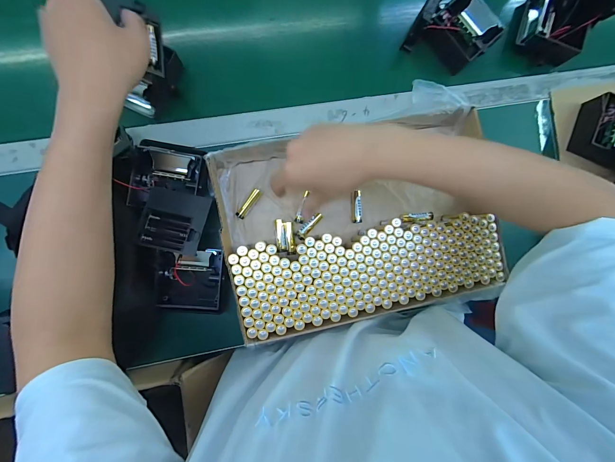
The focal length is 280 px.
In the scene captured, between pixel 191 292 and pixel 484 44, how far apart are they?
572mm

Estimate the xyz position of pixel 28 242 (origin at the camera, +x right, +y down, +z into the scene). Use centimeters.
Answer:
(-25.6, 1.0, 25.5)

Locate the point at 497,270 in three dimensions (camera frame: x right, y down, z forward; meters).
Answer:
(0.271, 0.056, 0.397)

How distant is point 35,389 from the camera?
231 millimetres

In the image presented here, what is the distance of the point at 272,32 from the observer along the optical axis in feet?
1.717

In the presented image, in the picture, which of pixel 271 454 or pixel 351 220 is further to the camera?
pixel 351 220

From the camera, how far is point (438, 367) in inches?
9.38

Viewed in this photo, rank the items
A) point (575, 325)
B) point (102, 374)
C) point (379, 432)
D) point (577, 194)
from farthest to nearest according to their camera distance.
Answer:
point (577, 194), point (102, 374), point (575, 325), point (379, 432)

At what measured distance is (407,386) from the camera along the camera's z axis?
8.98 inches

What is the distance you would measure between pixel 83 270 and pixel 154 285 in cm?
10.5

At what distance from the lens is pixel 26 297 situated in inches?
9.95

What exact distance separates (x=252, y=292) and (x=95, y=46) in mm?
309

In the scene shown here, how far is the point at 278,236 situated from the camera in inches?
16.09

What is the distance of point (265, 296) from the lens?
0.367 meters

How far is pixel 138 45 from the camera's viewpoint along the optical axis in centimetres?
30.0

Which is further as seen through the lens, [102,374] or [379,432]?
[102,374]

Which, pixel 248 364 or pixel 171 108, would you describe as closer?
pixel 248 364

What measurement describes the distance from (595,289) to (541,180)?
0.410 feet

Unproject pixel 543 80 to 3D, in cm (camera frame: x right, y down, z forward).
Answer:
(38.7, -24.6, 45.5)

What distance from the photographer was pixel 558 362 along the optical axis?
0.702 ft

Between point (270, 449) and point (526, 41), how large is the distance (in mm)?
647

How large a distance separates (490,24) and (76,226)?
2.015ft

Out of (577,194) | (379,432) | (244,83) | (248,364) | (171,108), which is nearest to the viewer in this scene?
(379,432)
